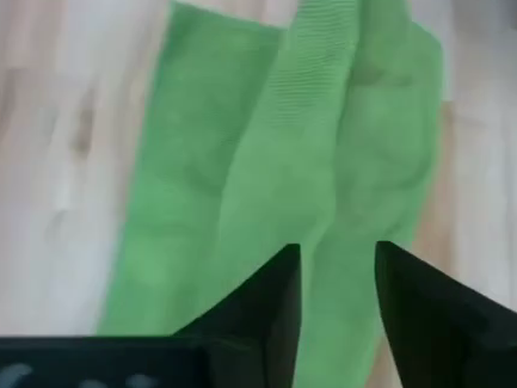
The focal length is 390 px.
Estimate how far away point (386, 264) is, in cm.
9.2
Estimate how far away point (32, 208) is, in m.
0.224
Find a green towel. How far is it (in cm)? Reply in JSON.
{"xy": [290, 142], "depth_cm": 26.1}
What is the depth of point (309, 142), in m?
0.263
